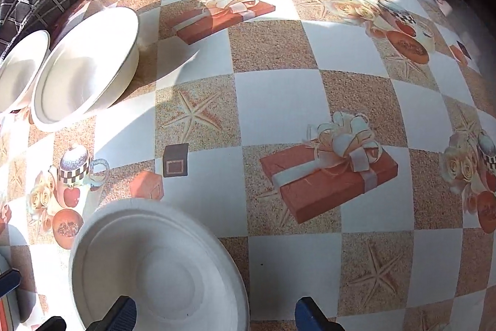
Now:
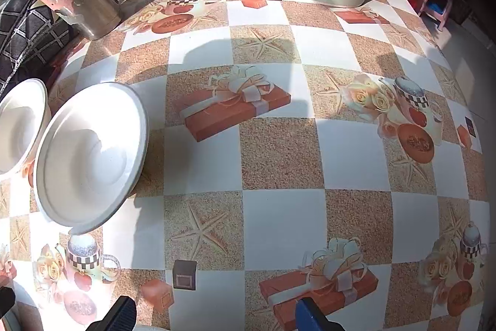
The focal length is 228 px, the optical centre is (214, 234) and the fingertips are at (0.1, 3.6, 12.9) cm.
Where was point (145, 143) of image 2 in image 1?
[138, 46]
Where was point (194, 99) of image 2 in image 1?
[186, 17]
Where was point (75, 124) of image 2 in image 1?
[74, 52]
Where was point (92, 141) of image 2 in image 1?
[89, 66]
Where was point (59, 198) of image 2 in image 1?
[54, 113]
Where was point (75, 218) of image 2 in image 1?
[65, 121]
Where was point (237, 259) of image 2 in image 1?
[233, 134]
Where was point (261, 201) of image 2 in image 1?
[254, 80]
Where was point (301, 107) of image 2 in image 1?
[286, 13]
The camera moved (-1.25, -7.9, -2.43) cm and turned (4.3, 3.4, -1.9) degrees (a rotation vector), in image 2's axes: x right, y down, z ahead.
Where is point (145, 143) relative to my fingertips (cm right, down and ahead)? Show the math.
In image 1: (138, 46)
Lens distortion: too large to triangulate
Estimated depth ≈ 15.7 cm
Right of the camera ≈ -5.2 cm
Down from the camera ≈ -6.9 cm
From the fingertips = (right, down, depth) - fingertips = (-5.2, -6.9, 15.7) - (0.1, 3.6, 12.9) = (-5.3, -10.5, 2.8) cm
Between the fingers? no
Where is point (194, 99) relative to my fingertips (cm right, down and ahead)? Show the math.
In image 1: (186, 17)
Lens distortion: too large to triangulate
Estimated depth ≈ 18.5 cm
Right of the camera ≈ -1.8 cm
Down from the camera ≈ -12.5 cm
From the fingertips = (right, down, depth) - fingertips = (-1.8, -12.5, 18.5) - (0.1, 3.6, 12.9) = (-1.9, -16.1, 5.6) cm
Between the fingers? no
